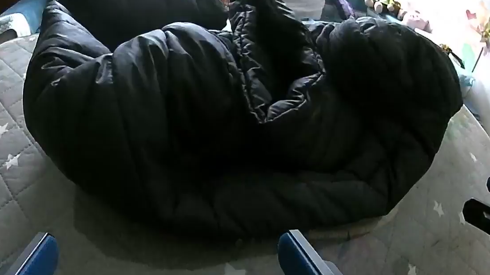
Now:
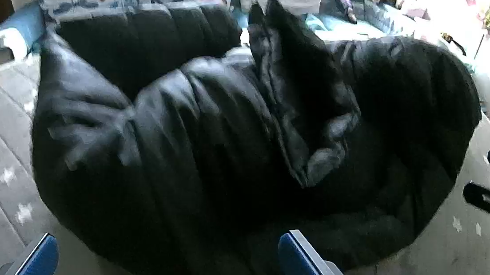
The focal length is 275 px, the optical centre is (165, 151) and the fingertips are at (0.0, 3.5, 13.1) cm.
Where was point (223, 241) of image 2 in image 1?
[187, 176]
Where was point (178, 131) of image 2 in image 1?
[148, 64]
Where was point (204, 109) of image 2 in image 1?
[173, 51]
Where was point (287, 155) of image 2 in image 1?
[249, 98]
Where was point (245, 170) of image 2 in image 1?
[208, 107]
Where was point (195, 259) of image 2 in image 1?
[159, 189]
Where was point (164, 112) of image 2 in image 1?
[138, 50]
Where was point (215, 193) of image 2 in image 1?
[179, 125]
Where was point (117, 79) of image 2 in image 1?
[107, 42]
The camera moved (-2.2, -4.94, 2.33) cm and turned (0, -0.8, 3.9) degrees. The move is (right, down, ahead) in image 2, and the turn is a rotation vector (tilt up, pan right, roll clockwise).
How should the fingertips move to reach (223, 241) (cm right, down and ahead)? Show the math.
Match in image 1: (187, 176)
Lens distortion: small
Without the rotation = (187, 176) rotated by (0, 0.8, -3.9) degrees = (193, 174)
Disparity in y = 174 - 241 = -67 px
Pixels from centre = 174 - 151 = 23 px
Depth = (focal length * move down - pixels from centre * move ahead) / disparity = (275 * (-4.94) - 23 * 2.33) / (-67) = (-1358.5 - 53.59) / (-67) = -1412.09 / (-67) = 21.1 cm
Right of the camera: about 4.7 cm
Down from the camera: about 7.3 cm
Offset = (right, down, depth) - fingertips = (4.7, 7.3, 21.1) - (0.0, 3.5, 13.1) = (4.7, 3.8, 8.0) cm
Between the fingers? no
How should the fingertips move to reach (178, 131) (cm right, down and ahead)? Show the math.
Match in image 1: (148, 64)
Lens distortion: small
Without the rotation = (148, 64) rotated by (0, 0.8, -3.9) degrees = (146, 65)
Disparity in y = 65 - 131 = -66 px
Pixels from centre = 65 - 151 = -86 px
Depth = (focal length * move down - pixels from centre * move ahead) / disparity = (275 * (-4.94) - (-86) * 2.33) / (-66) = (-1358.5 - (-200.38)) / (-66) = -1158.12 / (-66) = 17.5 cm
Right of the camera = (x - centre x) * depth / focal length = (178 - 165) * 17.5 / 275 = 0.8 cm
Down from the camera = (y - centre y) * depth / focal length = (131 - 151) * 17.5 / 275 = -1.3 cm
Offset = (right, down, depth) - fingertips = (0.8, -1.3, 17.5) - (0.0, 3.5, 13.1) = (0.8, -4.8, 4.4) cm
Between the fingers? no
